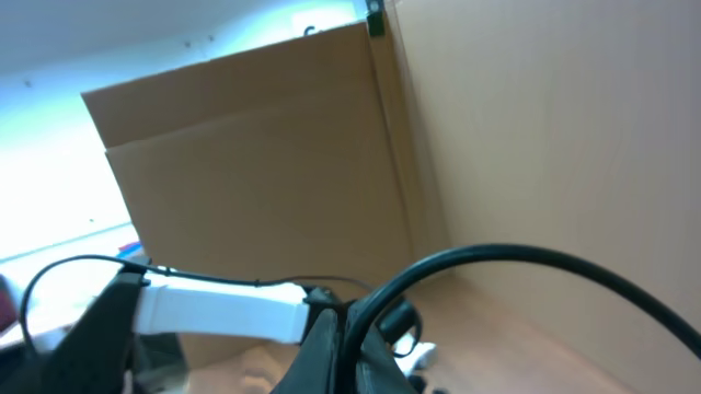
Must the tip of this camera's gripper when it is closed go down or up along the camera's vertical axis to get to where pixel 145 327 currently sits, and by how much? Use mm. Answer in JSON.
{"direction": "down", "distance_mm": 93}

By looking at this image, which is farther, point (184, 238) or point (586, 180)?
point (184, 238)

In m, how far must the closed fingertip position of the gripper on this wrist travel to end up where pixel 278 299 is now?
0.322

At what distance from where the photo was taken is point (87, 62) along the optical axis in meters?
1.752

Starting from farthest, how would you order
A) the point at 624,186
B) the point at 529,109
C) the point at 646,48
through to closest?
the point at 529,109
the point at 624,186
the point at 646,48

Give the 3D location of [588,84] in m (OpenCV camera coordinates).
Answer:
(0.340, -0.157, 0.495)

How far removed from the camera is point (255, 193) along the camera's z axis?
0.903m

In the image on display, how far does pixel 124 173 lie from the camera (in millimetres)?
833

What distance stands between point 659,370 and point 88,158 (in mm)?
2339

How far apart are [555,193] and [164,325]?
604 millimetres

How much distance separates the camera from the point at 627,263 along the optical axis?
509 millimetres

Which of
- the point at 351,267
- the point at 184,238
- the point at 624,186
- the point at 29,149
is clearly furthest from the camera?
the point at 29,149

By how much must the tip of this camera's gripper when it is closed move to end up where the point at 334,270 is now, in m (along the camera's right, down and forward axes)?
(-0.034, 0.169, 0.875)

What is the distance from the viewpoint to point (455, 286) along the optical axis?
0.981m

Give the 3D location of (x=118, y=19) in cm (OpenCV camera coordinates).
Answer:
(-105.0, -81.5, 161.7)

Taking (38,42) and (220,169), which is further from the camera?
(38,42)

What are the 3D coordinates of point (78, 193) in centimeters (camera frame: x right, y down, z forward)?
(-145.3, -1.6, 190.1)

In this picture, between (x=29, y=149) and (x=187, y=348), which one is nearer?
(x=187, y=348)

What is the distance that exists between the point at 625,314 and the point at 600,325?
0.206ft

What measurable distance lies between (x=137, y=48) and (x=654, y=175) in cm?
206.2

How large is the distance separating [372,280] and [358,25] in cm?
68.6

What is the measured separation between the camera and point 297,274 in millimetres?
946

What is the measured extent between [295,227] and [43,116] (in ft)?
5.664

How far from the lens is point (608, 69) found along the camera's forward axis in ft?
1.525

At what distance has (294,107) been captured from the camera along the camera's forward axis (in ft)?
2.969

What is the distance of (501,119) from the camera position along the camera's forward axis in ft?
2.212

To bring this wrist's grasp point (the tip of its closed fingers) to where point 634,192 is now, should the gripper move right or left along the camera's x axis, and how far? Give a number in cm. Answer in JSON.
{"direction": "right", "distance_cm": 38.8}
